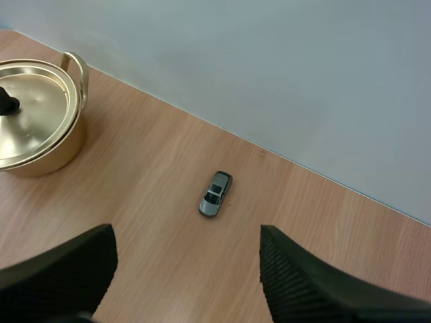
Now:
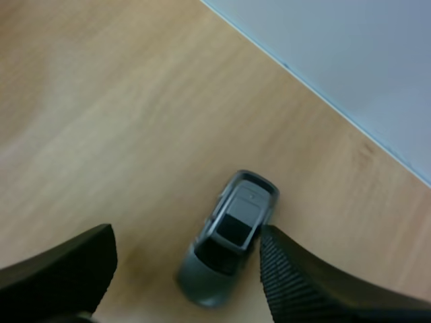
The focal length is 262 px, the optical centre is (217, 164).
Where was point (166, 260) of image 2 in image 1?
[194, 208]
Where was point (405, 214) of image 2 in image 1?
[282, 173]
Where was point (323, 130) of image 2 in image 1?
[244, 149]
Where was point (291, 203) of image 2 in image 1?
[236, 179]
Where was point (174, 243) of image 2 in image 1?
[195, 201]
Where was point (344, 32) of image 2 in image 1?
[236, 116]
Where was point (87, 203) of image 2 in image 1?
[161, 194]
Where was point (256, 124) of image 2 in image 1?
[217, 153]
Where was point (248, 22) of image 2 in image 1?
[205, 116]
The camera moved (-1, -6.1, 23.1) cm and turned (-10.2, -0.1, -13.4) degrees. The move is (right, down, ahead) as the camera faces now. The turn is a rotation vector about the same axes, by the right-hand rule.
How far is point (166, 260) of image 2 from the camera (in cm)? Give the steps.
In image 1: (194, 208)
Lens distortion: small
With the camera's turn undone = (194, 208) rotated by (10.2, 0.1, 13.4) degrees = (191, 155)
Disparity in y = 155 - 260 = -105 px
Pixels from centre = 155 - 164 = -9 px
Depth = (focal length * move down - pixels from centre * move ahead) / disparity = (262 * (-6.1) - (-9) * 23.1) / (-105) = (-1598.2 - (-207.9)) / (-105) = -1390.3 / (-105) = 13.2 cm
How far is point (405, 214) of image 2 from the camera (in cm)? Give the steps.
In image 1: (282, 173)
Lens distortion: small
With the camera's turn undone = (282, 173) rotated by (10.2, 0.1, 13.4) degrees = (284, 142)
Disparity in x = 284 - 405 = -121 px
Pixels from centre = 284 - 217 = 67 px
Depth = (focal length * move right - pixels from centre * move ahead) / disparity = (262 * (-1) - 67 * 23.1) / (-121) = (-262 - 1547.7) / (-121) = -1809.7 / (-121) = 15.0 cm
